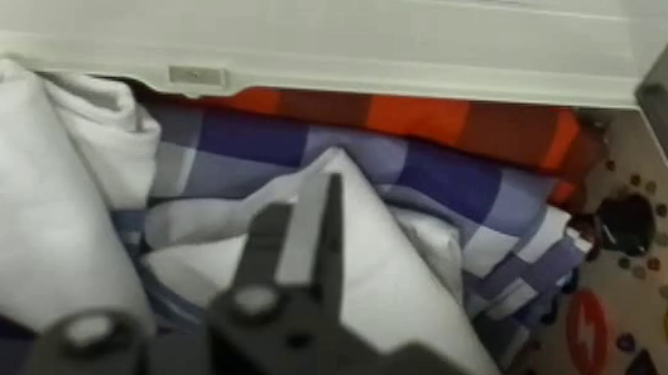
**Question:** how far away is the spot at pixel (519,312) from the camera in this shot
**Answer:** Somewhere near 467 millimeters.

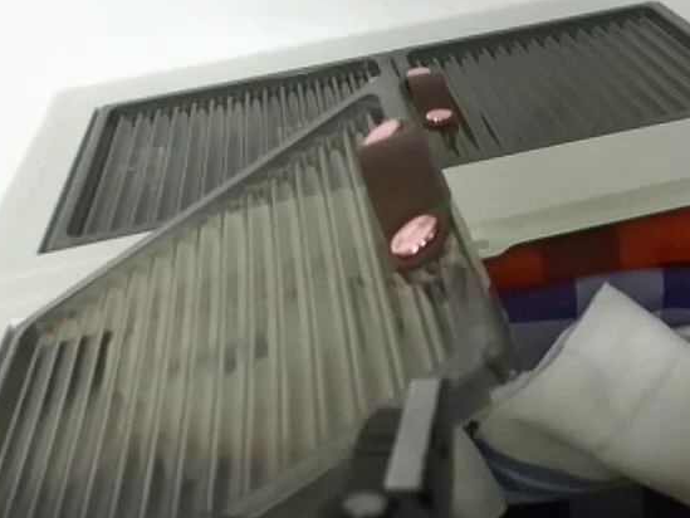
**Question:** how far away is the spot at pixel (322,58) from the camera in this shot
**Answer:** Somewhere near 637 millimeters.

